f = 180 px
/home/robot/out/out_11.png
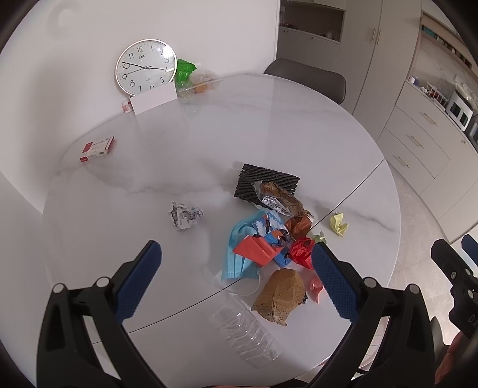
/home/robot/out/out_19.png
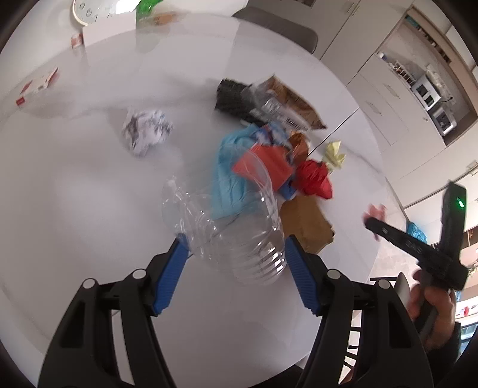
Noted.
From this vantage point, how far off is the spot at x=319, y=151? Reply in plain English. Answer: 12.4 inches from the camera.
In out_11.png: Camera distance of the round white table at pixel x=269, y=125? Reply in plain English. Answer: It's 21.6 inches away.
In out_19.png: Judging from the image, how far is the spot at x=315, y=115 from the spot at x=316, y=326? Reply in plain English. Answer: About 11.6 inches, straight-line.
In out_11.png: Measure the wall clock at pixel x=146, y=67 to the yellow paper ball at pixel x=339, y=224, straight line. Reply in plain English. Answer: roughly 32.2 inches
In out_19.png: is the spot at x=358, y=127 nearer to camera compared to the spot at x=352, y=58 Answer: yes
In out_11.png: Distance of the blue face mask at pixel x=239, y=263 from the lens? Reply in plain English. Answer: The depth is 11.6 inches.
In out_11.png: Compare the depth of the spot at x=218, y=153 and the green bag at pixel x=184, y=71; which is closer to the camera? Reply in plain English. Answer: It's the spot at x=218, y=153.
